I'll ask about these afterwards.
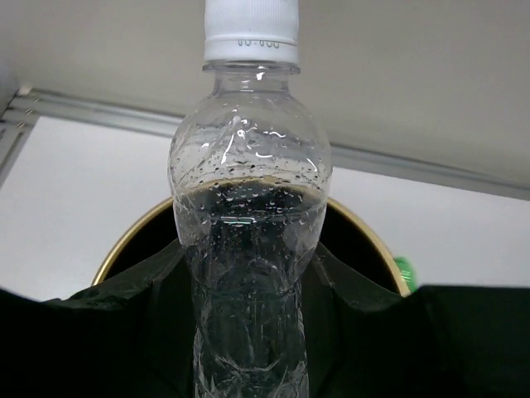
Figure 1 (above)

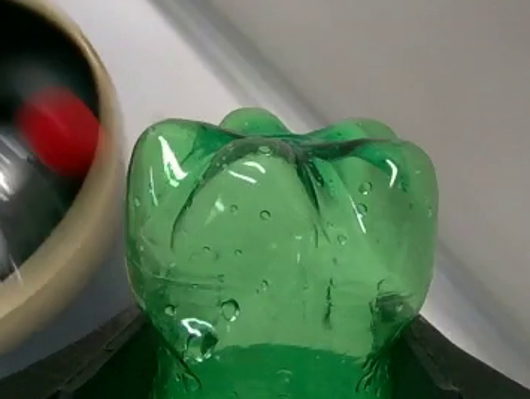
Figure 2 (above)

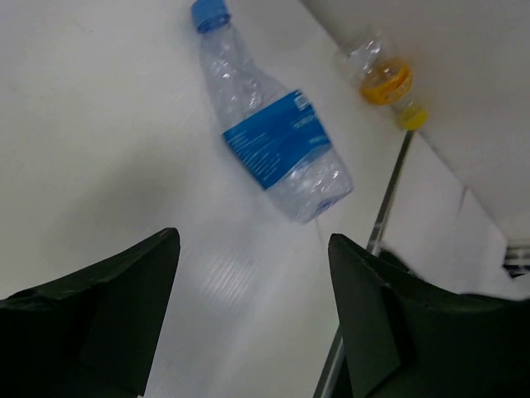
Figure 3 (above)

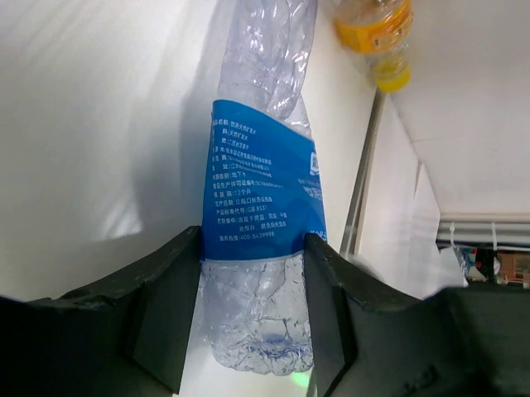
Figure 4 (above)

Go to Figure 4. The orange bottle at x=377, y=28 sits 25.2 centimeters from the camera.
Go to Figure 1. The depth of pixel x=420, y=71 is 44.5 centimeters.
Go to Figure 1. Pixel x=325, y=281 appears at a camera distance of 8.6 centimeters.
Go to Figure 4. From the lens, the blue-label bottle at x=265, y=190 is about 13.1 centimeters away.
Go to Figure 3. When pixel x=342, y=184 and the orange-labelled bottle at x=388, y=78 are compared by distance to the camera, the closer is pixel x=342, y=184.
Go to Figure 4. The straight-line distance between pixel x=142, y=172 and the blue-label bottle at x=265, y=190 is 5.2 centimeters.
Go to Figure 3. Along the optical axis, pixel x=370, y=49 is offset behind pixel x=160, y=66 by 13.5 centimeters.
